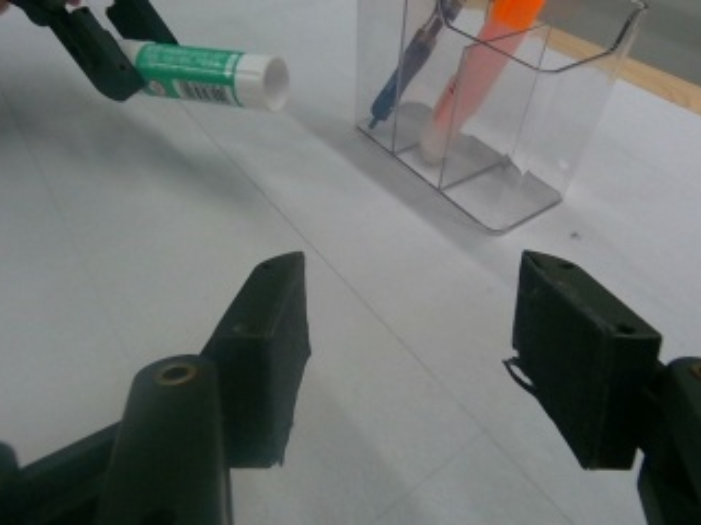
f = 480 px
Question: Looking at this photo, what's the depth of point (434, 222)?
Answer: 9.6 in

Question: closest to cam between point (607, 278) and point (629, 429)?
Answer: point (629, 429)

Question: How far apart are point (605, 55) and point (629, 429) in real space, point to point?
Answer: 6.8 in

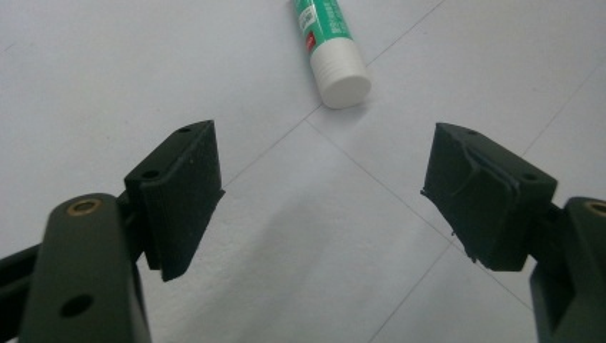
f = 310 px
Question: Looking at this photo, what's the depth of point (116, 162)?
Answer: 6.3 in

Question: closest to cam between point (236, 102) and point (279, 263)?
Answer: point (279, 263)

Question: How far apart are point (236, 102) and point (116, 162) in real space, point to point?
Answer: 2.7 in

